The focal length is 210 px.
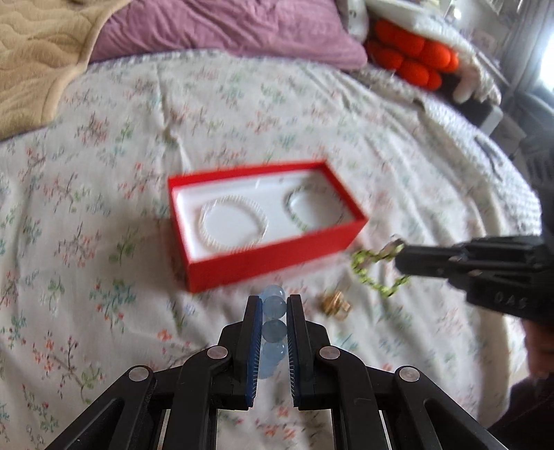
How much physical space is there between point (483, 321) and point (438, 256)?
0.231 metres

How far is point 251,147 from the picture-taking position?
13.42 inches

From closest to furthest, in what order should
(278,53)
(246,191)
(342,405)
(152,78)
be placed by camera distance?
(342,405) → (246,191) → (152,78) → (278,53)

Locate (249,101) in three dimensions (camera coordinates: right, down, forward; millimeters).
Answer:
(-47, -219, 380)

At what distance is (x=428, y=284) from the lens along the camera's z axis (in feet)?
0.922

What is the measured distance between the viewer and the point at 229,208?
23.5 cm

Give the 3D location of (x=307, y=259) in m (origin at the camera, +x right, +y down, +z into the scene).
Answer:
(0.030, 0.027, 0.253)

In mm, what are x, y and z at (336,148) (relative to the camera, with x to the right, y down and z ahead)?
(97, -138, 390)

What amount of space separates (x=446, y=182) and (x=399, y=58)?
0.588 meters

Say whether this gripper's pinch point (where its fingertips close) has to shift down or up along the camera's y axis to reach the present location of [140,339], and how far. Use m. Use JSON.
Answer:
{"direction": "down", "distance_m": 0.053}

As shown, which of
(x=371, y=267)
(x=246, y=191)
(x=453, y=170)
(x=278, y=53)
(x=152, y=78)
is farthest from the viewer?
(x=278, y=53)

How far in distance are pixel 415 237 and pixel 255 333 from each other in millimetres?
312

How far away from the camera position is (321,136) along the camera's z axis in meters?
0.397

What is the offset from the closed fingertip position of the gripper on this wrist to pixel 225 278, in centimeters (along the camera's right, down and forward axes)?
(-4.4, 0.4, 7.9)

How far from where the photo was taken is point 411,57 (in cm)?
64.9

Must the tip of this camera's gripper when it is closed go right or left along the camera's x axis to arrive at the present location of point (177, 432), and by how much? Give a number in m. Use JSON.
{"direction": "left", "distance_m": 0.023}

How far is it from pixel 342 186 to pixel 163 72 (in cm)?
36.8

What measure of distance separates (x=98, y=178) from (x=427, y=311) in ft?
1.403

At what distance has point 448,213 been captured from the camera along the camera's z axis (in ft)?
1.214

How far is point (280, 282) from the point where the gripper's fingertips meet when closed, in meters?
0.110

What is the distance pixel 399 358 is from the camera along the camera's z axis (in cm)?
21.8

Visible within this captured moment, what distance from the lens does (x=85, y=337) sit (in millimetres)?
156

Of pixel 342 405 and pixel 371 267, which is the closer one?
pixel 342 405

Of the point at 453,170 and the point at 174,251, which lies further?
the point at 453,170

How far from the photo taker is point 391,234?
1.019 feet

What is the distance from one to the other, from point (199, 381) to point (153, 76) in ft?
1.492
